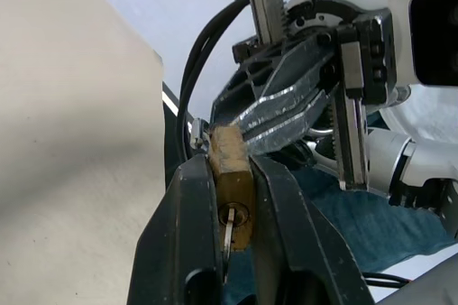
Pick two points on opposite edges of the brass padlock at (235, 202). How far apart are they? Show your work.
Physical size ~ 3.5 cm
Opposite edges: (224, 126), (243, 249)
Size in the image = sqrt((243 - 224)**2 + (249 - 126)**2) = 124 px
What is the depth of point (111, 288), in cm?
23.6
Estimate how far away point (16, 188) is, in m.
0.226
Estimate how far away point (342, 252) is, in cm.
6.4
